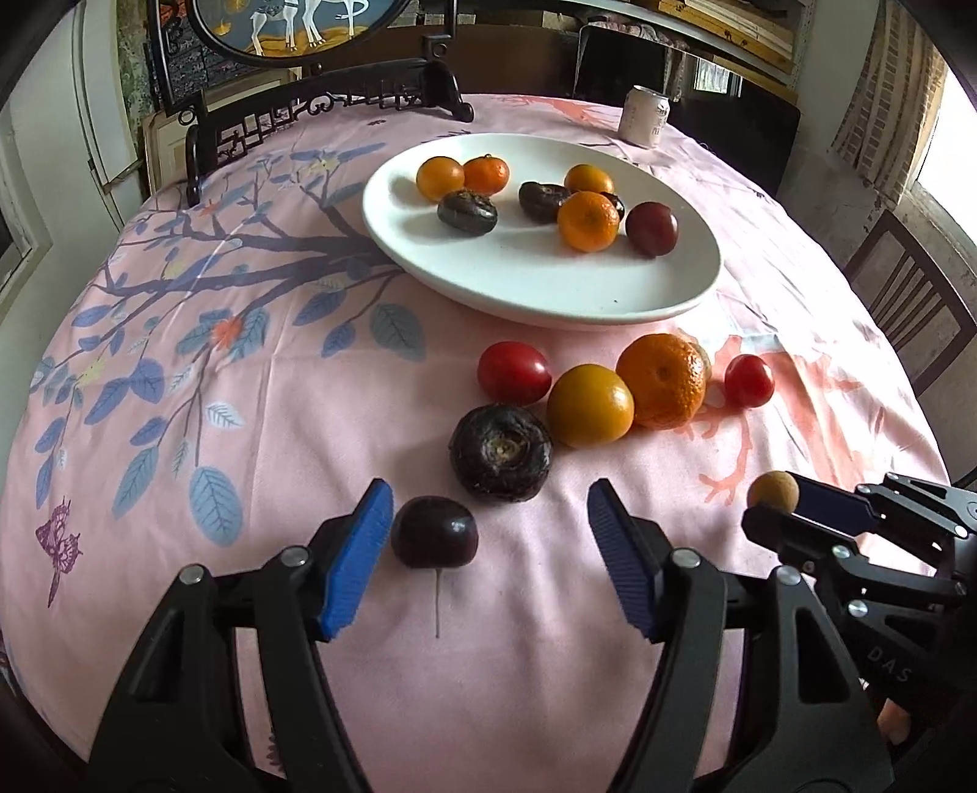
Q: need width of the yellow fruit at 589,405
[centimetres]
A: 3.7cm
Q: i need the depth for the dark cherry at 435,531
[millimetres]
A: 119mm
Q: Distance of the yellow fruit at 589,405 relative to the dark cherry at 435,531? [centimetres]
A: 7.5cm
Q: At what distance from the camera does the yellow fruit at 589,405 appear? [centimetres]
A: 14.4cm
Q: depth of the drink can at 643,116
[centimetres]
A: 38.6cm
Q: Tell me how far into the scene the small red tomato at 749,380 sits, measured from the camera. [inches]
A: 6.7in
